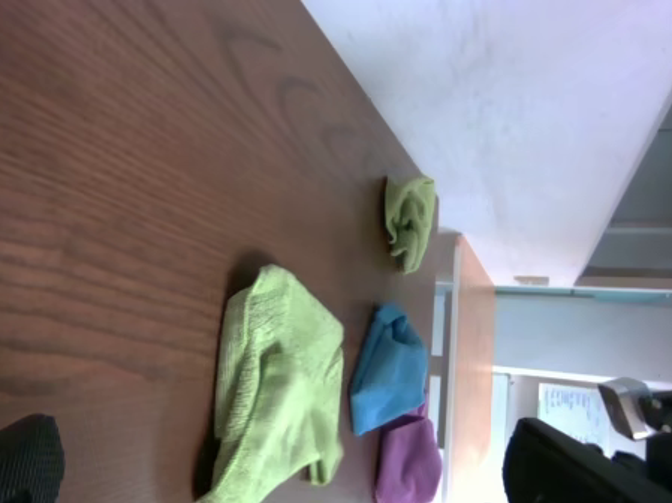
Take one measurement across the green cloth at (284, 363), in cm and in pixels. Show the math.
True span ≈ 17.2 cm
Opposite edges: (269, 491), (295, 279)
Span in pixels = √((295 - 269)² + (491 - 279)²) = 214 px
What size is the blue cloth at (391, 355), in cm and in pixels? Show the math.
True span ≈ 16.0 cm
Opposite edges: (384, 424), (396, 308)
Span in pixels = √((396 - 384)² + (424 - 308)²) = 117 px
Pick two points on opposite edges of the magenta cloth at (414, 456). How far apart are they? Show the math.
True span ≈ 9.0 cm
Opposite edges: (380, 452), (440, 459)
Span in pixels = √((440 - 380)² + (459 - 452)²) = 60 px
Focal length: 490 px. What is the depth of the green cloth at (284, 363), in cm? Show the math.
Depth = focal length × true span / span in pixels = 490 × 17.2 / 214 = 39.4 cm
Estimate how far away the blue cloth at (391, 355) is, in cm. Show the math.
Depth = focal length × true span / span in pixels = 490 × 16.0 / 117 = 67.0 cm
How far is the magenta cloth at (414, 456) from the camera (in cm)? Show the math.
Depth = focal length × true span / span in pixels = 490 × 9.0 / 60 = 73.5 cm
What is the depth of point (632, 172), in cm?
89.2
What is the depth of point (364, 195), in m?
0.660
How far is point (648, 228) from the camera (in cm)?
135.9
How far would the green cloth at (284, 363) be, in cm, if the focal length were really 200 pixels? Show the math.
Depth = focal length × true span / span in pixels = 200 × 17.2 / 214 = 16.1 cm
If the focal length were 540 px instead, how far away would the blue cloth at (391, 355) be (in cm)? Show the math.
Depth = focal length × true span / span in pixels = 540 × 16.0 / 117 = 73.8 cm
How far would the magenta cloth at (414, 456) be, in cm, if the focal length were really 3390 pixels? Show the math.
Depth = focal length × true span / span in pixels = 3390 × 9.0 / 60 = 508.5 cm
